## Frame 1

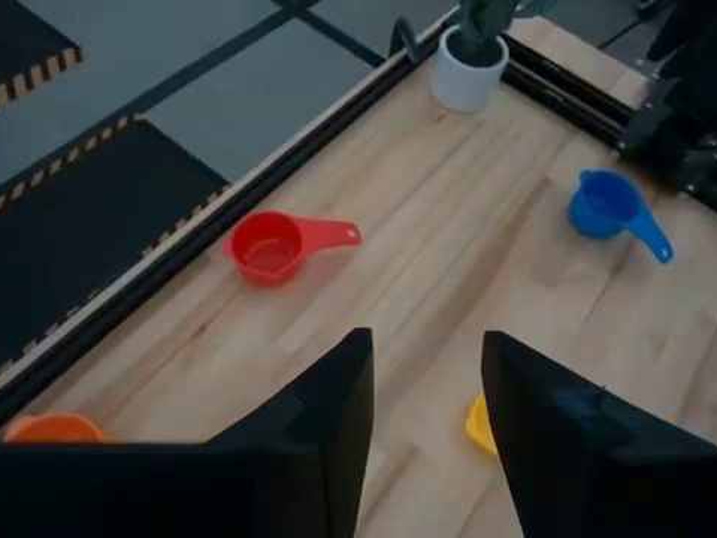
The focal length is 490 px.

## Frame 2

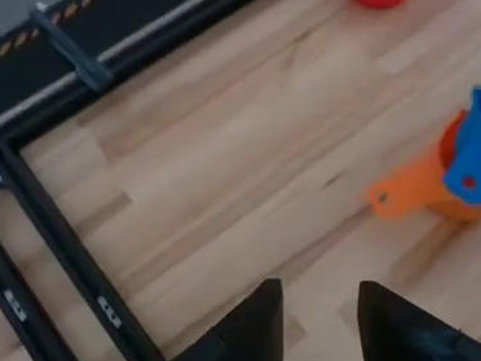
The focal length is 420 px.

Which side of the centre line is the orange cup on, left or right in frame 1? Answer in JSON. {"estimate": "left"}
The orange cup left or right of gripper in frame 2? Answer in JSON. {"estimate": "right"}
